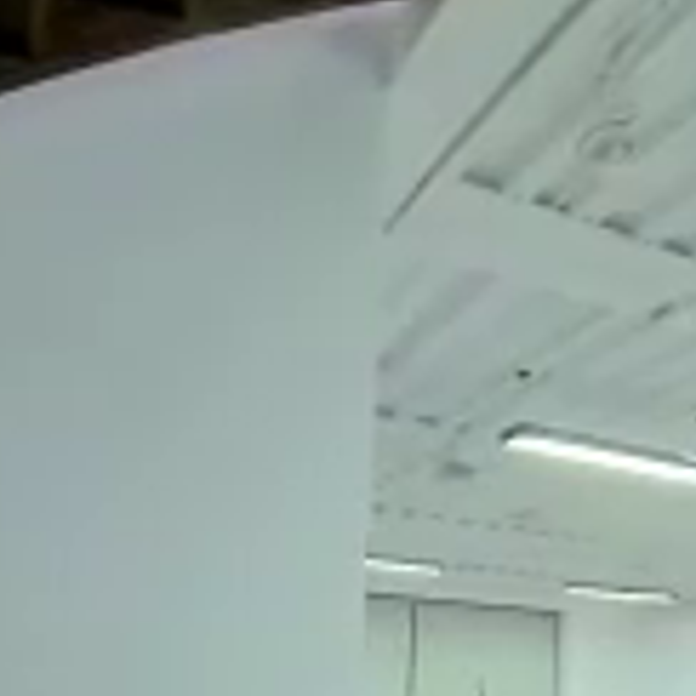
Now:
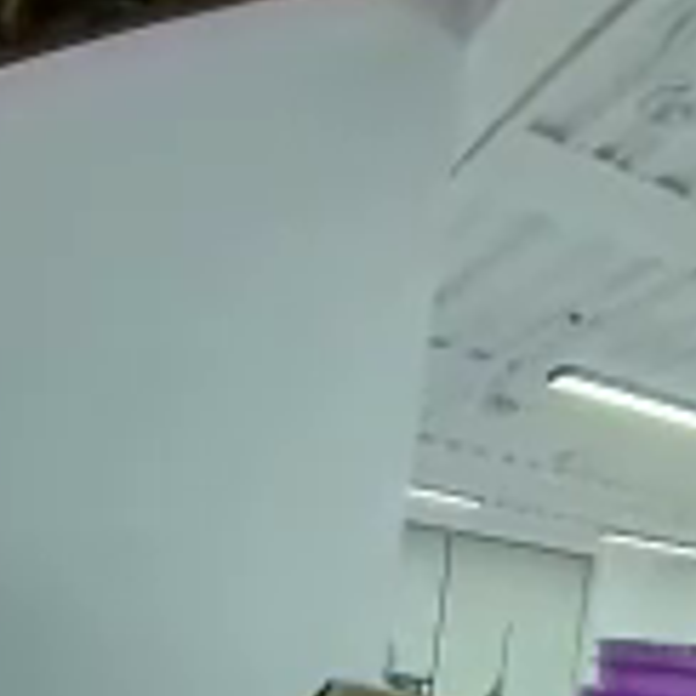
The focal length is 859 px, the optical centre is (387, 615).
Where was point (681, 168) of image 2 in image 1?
[626, 207]
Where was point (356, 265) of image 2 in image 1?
[286, 338]
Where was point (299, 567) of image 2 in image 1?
[249, 688]
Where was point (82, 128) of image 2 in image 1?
out of view
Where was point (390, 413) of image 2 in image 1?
[337, 494]
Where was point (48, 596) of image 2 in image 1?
out of view
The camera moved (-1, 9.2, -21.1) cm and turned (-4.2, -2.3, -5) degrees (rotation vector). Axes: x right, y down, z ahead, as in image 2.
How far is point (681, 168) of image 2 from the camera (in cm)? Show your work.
Match in image 1: (626, 207)
Lens distortion: too large to triangulate
Depth ≈ 245.1 cm
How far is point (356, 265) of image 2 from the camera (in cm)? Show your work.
Match in image 1: (286, 338)
Lens distortion: too large to triangulate
Depth ≈ 164.2 cm
